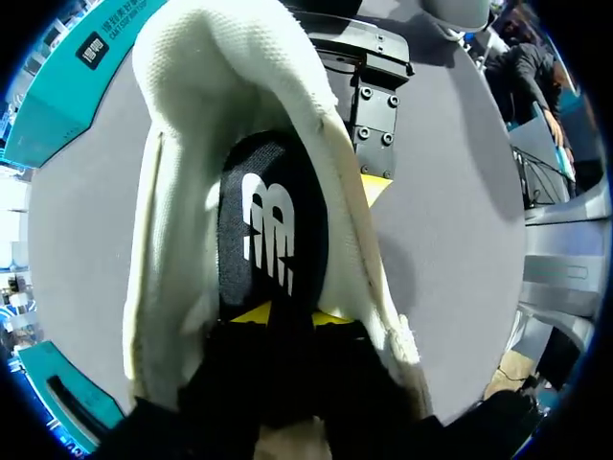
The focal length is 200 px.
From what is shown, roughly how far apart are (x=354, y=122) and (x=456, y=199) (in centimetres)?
13.7

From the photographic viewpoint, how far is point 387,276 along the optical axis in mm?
140

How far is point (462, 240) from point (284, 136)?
17.5 centimetres

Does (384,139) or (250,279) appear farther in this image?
(250,279)

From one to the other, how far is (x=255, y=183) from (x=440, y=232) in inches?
5.92

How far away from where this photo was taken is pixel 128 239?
13.4 cm

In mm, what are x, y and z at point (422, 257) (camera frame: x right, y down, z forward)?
(99, 23, 141)

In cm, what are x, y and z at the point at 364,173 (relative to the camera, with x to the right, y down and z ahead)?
(2.8, -2.4, 8.2)

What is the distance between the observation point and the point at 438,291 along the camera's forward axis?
5.53 inches

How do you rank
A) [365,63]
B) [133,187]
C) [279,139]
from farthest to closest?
[133,187]
[279,139]
[365,63]

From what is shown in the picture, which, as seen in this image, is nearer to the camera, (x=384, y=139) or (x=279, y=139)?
(x=384, y=139)

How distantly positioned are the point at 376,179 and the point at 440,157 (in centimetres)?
12.2

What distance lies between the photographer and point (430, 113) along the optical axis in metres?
0.147

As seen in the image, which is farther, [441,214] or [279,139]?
[441,214]

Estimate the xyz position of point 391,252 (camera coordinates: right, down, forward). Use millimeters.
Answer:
(69, 17, 140)

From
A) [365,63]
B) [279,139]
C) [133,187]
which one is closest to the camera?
[365,63]

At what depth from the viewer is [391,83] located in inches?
2.79

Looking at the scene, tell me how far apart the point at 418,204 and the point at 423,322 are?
10.2 centimetres

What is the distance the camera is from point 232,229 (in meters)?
0.115

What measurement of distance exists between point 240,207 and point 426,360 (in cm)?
21.4

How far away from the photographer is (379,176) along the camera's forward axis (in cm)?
8.3

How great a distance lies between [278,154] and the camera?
115 mm

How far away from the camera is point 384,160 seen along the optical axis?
8.2 centimetres
